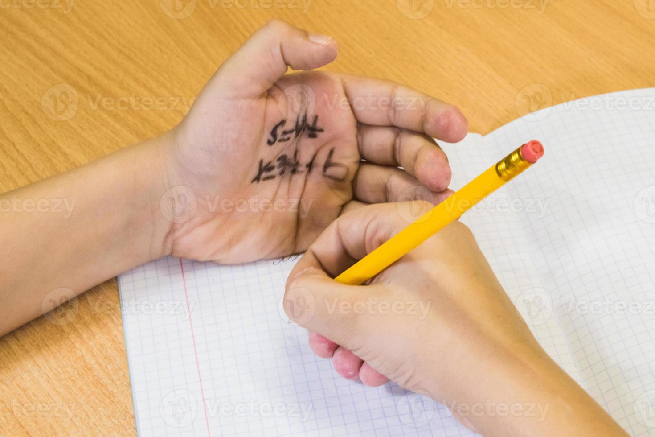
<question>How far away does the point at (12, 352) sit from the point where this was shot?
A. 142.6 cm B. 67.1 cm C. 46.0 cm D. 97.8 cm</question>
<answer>C</answer>
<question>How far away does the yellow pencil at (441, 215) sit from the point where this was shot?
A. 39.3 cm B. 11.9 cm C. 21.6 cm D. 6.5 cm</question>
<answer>A</answer>
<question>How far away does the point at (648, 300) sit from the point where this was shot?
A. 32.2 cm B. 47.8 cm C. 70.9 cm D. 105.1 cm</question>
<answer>B</answer>
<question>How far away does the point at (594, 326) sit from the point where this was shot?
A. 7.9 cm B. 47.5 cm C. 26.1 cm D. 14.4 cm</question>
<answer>B</answer>
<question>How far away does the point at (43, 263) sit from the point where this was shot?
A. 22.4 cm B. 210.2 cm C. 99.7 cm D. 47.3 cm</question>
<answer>D</answer>
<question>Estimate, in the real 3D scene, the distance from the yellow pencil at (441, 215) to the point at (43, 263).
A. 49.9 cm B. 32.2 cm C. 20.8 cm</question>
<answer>C</answer>
